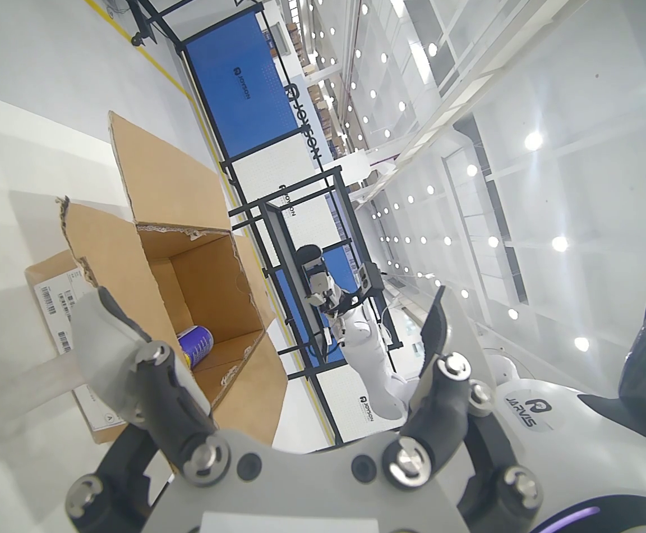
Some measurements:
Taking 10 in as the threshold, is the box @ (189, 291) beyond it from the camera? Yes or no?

yes

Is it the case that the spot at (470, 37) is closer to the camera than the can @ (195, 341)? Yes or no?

no

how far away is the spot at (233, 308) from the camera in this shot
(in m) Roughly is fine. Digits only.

0.58

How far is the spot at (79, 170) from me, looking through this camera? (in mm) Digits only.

408

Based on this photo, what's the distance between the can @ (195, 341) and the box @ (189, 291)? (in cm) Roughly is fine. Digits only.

15

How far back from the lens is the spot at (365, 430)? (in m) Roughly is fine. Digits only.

3.53

